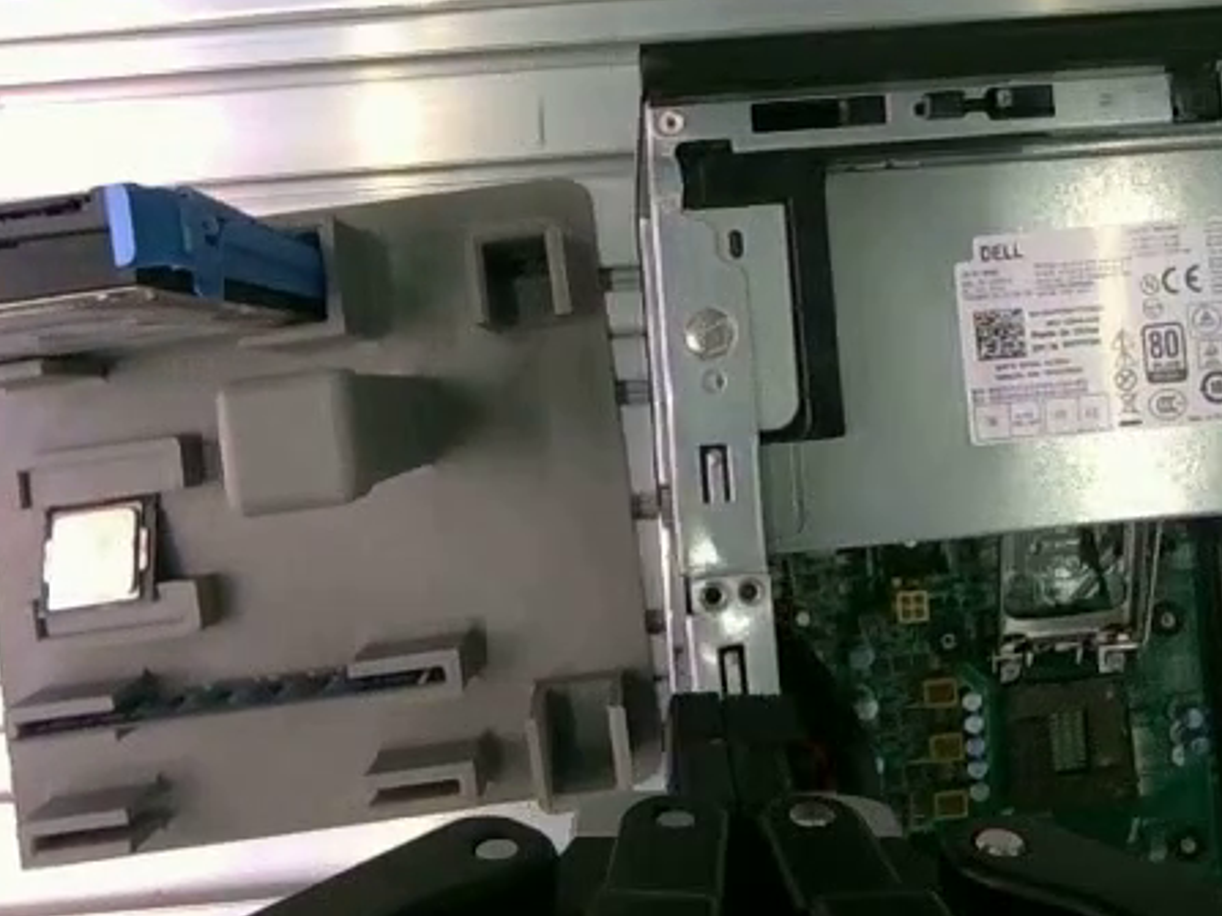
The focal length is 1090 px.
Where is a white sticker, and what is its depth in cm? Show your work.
Position in the image: (1144, 326)
Endpoints: (1134, 226), (1152, 425)
Size in pixels = √((1152 - 1134)² + (425 - 226)²) = 200 px
Real size ≈ 4.1 cm
Distance = focal length × real size / size in pixels = 1090 × 4.1 / 200 = 22.3 cm
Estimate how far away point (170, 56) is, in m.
0.381
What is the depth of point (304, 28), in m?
0.382
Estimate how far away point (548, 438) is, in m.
0.371
